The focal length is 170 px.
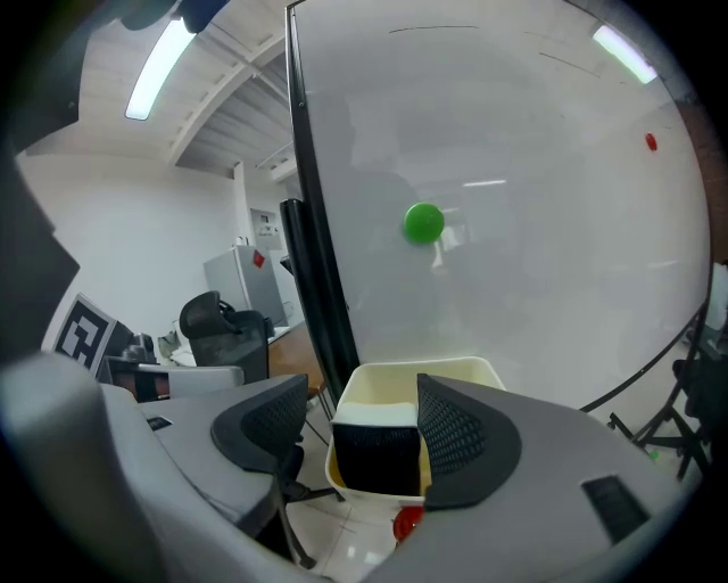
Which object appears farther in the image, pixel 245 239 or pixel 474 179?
pixel 245 239

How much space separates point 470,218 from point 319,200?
0.130m

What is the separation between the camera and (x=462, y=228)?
12.6cm

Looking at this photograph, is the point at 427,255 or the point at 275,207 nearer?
the point at 427,255

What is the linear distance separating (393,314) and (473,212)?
0.111m

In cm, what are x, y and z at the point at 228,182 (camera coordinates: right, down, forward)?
(-214.1, -169.9, 207.7)

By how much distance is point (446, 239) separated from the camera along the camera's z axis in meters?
0.130

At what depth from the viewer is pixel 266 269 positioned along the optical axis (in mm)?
1927

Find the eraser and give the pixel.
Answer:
(374, 454)

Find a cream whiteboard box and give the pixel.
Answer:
(455,375)

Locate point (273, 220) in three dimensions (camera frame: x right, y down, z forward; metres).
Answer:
(-1.528, -1.187, 2.670)

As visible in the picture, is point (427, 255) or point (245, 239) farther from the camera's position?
point (245, 239)

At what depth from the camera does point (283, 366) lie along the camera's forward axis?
696 mm

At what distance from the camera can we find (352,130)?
0.130 meters

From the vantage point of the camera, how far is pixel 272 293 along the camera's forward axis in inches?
78.26

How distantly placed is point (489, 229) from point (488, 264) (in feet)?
0.097

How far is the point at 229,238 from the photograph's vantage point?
2106mm

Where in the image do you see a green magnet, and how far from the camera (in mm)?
(423, 222), 124 mm

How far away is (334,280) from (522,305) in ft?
0.566

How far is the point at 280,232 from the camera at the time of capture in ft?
9.156
